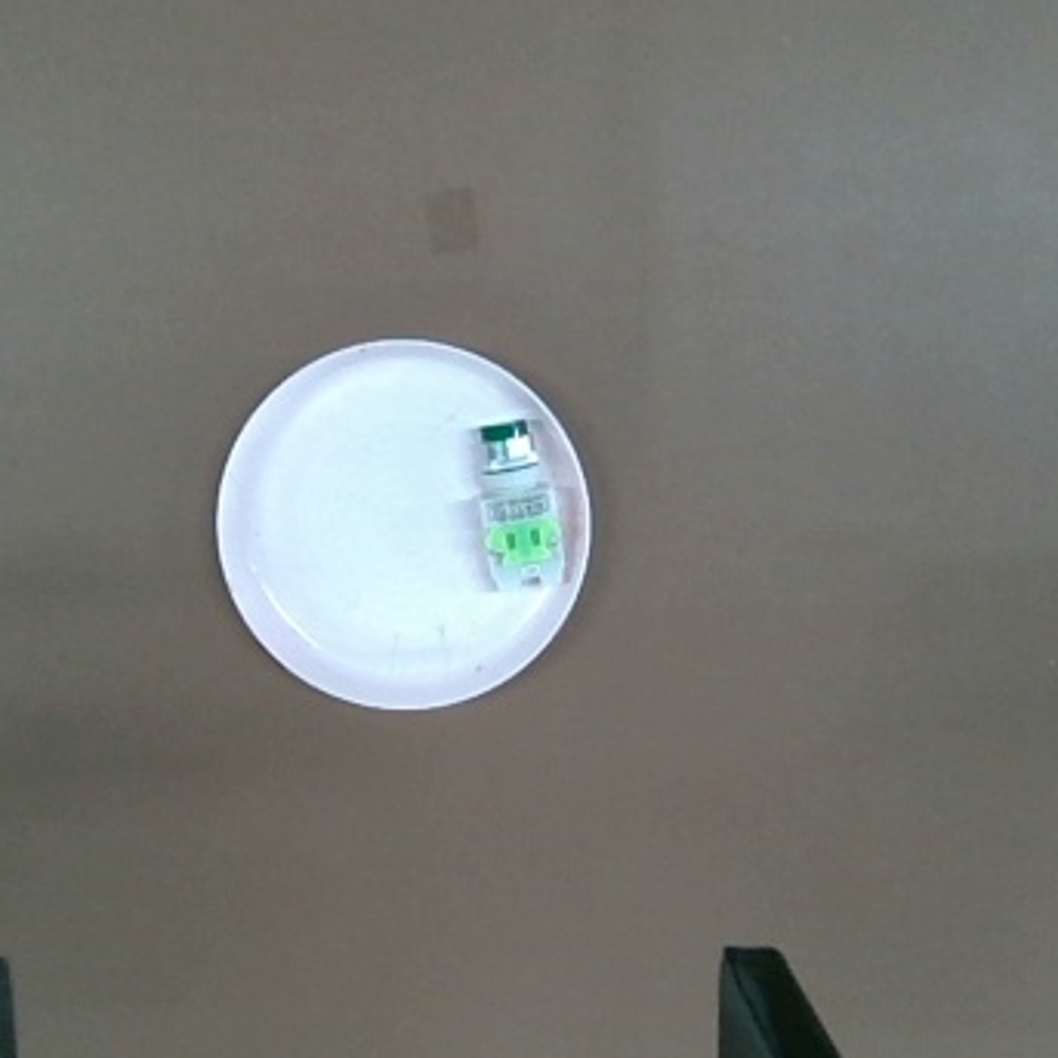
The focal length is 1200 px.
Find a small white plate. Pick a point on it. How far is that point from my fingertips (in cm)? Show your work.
Where the fingertips would meet: pixel (375, 977), depth ~ 16.4 cm
Small white plate: pixel (350, 525), depth ~ 60.6 cm
Ahead = object depth - fingertip depth = 60.6 - 16.4 = 44.2 cm
Right of the fingertips ~ -4.0 cm
Down from the fingertips ~ -6.2 cm
Total distance = sqrt(ahead**2 + right**2 + down**2) = sqrt(44.2**2 + (-4.0)**2 + (-6.2)**2) = 44.8 cm
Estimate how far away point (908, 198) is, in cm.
57.7
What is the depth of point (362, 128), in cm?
57.7
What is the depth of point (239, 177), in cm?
58.2
